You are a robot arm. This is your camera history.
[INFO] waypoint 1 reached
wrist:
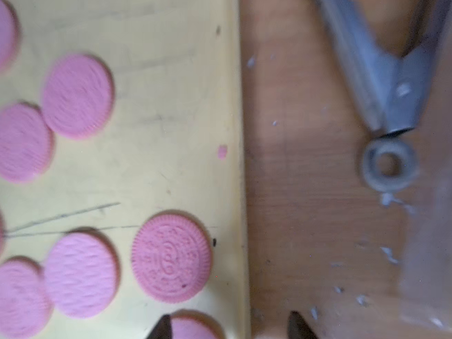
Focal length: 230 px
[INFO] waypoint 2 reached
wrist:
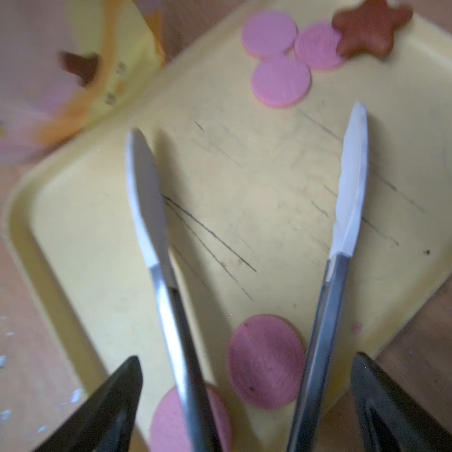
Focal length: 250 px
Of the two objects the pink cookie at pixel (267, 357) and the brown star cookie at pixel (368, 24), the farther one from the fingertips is the brown star cookie.
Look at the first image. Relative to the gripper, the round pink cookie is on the left.
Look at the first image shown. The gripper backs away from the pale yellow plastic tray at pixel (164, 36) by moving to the right.
